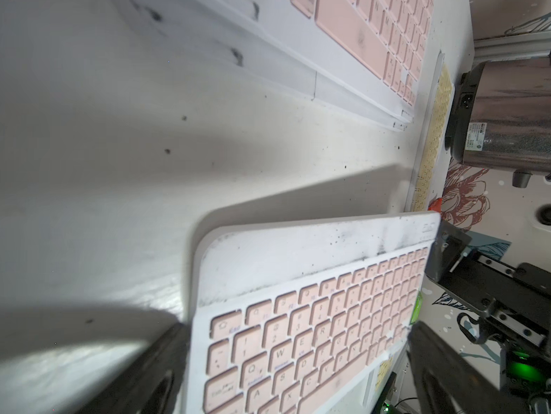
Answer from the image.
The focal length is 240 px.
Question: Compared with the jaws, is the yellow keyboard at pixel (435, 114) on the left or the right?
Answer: Right, I think.

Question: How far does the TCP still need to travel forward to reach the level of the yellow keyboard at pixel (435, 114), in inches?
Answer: Roughly 12 inches.

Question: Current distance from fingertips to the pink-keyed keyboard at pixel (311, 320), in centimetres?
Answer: roughly 4 centimetres

